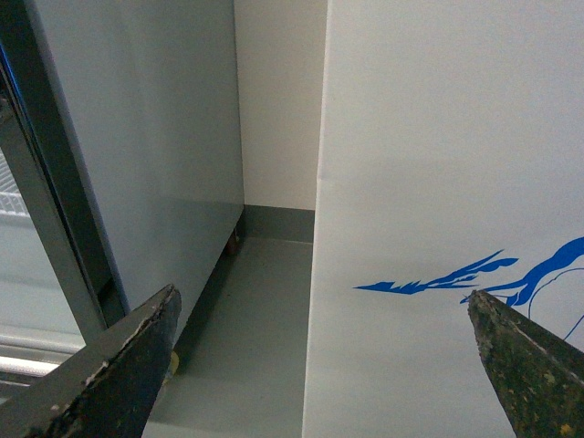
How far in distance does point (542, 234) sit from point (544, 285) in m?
0.047

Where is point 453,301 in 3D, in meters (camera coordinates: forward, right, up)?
(0.286, 0.128, -0.061)

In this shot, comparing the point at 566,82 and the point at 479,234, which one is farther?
the point at 479,234

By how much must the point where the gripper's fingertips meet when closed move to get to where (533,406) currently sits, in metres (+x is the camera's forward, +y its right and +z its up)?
(-0.024, 0.043, -0.018)

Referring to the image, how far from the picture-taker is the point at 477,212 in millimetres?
239

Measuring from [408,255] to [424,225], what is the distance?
2.8cm

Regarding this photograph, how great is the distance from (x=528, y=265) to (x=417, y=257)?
3.05 inches

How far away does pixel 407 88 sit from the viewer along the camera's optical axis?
0.662 feet

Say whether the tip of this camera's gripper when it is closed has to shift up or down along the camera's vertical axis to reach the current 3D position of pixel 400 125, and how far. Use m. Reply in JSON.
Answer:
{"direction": "up", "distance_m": 0.079}

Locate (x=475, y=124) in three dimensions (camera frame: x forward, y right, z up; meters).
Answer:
(0.208, 0.106, 0.057)

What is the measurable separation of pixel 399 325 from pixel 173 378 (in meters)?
0.515

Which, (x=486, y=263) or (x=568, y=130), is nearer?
(x=568, y=130)

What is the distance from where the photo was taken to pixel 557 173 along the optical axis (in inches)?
8.59

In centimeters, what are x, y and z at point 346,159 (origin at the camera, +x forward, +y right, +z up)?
(22.9, 3.4, 4.1)

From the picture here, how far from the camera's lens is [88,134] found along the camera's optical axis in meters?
0.351

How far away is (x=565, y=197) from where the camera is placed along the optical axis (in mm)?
226

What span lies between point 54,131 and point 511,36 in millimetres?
343

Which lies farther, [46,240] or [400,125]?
[46,240]

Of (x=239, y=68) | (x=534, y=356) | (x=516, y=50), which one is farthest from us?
(x=239, y=68)

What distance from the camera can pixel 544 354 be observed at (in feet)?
0.243

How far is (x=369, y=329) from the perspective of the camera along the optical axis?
0.312 meters

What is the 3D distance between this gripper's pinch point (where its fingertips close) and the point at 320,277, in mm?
189

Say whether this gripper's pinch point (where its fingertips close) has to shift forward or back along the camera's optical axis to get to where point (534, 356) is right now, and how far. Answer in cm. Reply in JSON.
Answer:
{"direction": "back", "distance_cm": 2.5}

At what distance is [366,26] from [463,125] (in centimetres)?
7.8

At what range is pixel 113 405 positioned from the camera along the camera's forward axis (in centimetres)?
7.0

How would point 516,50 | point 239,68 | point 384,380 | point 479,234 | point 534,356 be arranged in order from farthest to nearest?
point 239,68, point 384,380, point 479,234, point 516,50, point 534,356

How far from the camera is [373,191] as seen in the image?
0.239 metres
